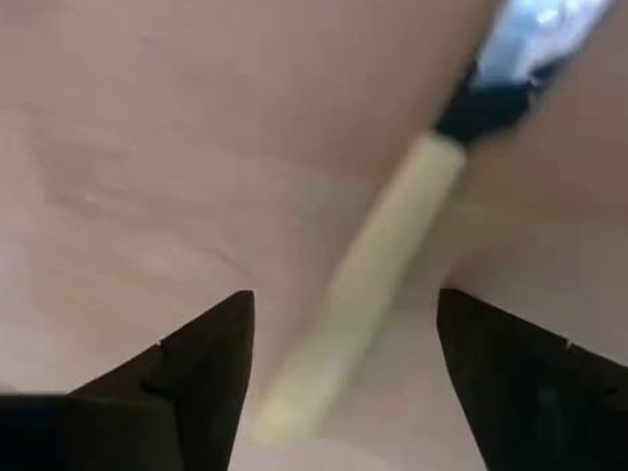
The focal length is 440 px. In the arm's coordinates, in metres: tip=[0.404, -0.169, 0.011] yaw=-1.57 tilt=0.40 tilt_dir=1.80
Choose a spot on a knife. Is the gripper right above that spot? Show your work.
Knife: at (546, 19)
Going straight down, the gripper lands at: (346, 301)
Gap right in the picture: about 0.032 m
Gap up in the picture: about 0.065 m
Picture right, in the arm's axes = (cos(yaw), sin(yaw)) = (cos(-1.57), sin(-1.57)) = (0.001, -1.000)
Picture up, in the arm's axes = (-sin(yaw), cos(yaw)) = (1.000, 0.001)
Move = gap right * picture right + gap up * picture up = 0.032 * (0.001, -1.000) + 0.065 * (1.000, 0.001) = (0.065, -0.032) m
Target = tip + move = (0.404, -0.169) + (0.065, -0.032) = (0.469, -0.201) m
Length of the move = sqrt(0.065^2 + (-0.032)^2) = 0.072 m
Lined up (within 0.02 m)? 0.072 >= 0.02, so no
